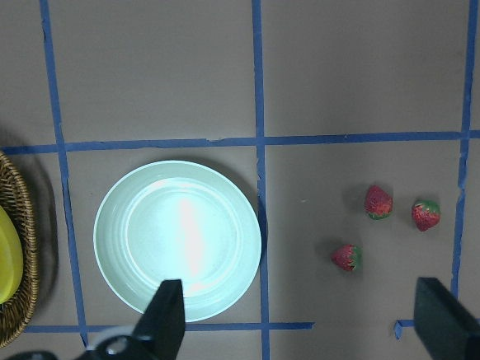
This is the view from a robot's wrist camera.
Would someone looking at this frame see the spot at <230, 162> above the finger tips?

Yes.

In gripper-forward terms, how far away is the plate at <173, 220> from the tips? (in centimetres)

Roughly 29.7 centimetres.

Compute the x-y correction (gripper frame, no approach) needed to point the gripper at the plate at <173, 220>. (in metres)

Shift 0.135 metres to the left and 0.053 metres down.

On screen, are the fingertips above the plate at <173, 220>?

No.

